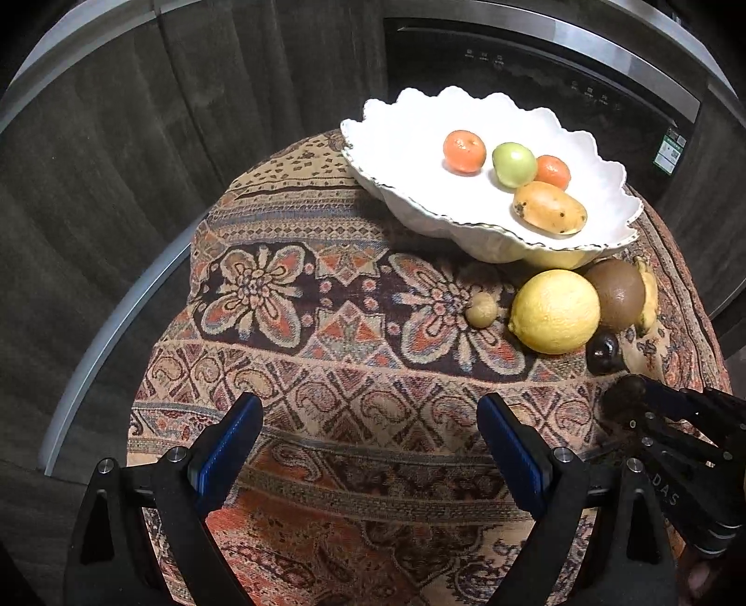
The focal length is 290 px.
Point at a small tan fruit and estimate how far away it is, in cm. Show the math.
Location: (482, 309)
Edges: (468, 324), (494, 298)
Size in the image = sqrt((494 - 468)^2 + (324 - 298)^2) = 37 px
Physical size: about 2.3 cm
Distance from the camera = focal length * physical size / size in the image = 290 * 2.3 / 37 = 18.0 cm
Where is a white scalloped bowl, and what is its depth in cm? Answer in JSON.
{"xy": [400, 140], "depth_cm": 26.0}
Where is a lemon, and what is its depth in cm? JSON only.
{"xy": [554, 310], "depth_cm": 13.8}
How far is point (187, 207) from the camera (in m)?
0.324
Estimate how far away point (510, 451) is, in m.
0.079
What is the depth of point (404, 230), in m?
0.230
